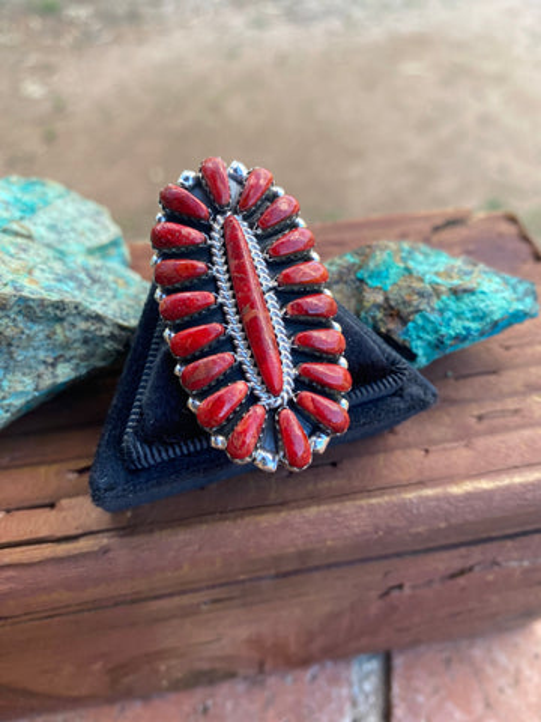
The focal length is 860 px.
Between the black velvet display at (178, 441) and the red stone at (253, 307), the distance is 1.0 in.
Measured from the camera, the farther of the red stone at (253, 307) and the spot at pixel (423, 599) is the spot at pixel (423, 599).
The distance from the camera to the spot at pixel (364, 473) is 5.8 in.
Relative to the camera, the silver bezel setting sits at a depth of 5.2 in.
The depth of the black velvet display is 5.4 in.
